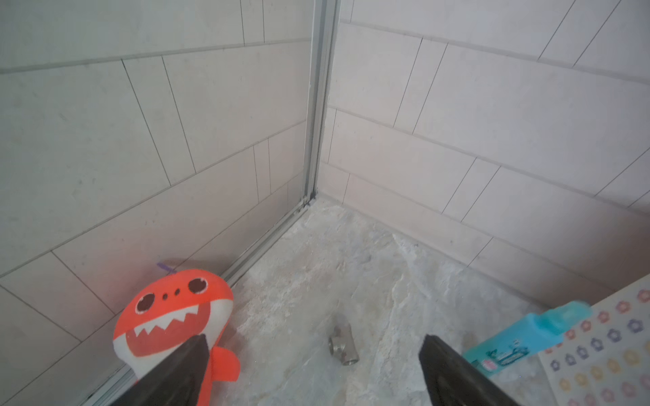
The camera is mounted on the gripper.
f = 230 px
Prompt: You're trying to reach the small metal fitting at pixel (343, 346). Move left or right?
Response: right

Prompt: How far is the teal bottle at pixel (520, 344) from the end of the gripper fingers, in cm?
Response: 30.5

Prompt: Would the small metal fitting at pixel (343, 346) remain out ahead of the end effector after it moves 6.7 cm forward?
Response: Yes

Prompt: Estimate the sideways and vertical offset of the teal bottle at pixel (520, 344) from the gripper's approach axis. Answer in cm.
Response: 24.1 right, 15.5 down

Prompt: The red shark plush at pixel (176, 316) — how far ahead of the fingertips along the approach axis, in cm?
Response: 11.5

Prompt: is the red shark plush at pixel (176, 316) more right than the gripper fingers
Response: No

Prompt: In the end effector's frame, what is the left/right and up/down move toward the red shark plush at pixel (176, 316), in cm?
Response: 14.9 left, 11.6 down

